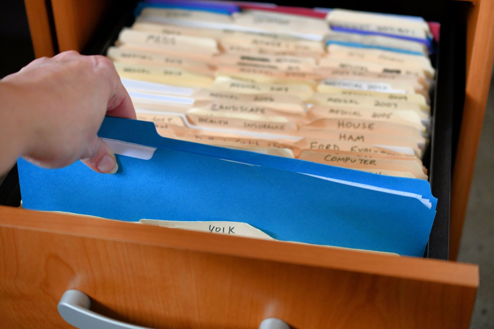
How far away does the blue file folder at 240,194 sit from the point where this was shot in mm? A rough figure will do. The photo places the blue file folder at 240,194 at a depth of 490mm.
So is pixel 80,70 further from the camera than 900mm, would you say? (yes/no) no
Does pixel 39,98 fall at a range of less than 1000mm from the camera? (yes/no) yes
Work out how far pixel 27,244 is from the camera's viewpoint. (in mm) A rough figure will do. From the lens, pixel 27,244 is about 428mm away.
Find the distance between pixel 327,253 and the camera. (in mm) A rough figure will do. Pixel 327,253 sits 405mm from the camera.
